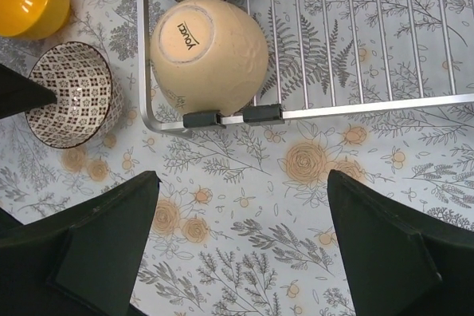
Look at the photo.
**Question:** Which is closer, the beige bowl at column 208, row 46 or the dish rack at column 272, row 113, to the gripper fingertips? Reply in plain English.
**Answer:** I'd say the dish rack.

